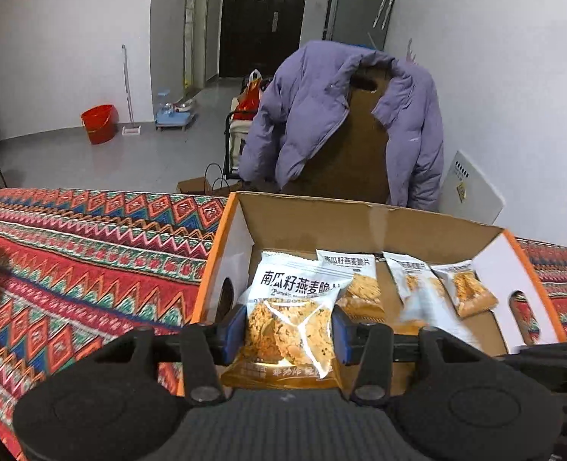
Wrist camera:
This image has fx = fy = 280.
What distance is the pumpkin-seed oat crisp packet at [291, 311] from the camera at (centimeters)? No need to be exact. roughly 14 cm
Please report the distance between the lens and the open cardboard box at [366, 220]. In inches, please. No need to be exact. roughly 11 in
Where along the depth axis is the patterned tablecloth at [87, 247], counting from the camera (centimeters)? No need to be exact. roughly 27 cm
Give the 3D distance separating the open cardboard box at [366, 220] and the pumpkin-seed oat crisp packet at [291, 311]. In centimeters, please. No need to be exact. roughly 17 cm
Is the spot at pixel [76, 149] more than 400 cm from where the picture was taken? no
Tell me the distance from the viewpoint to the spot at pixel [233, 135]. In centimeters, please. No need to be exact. roughly 122 cm
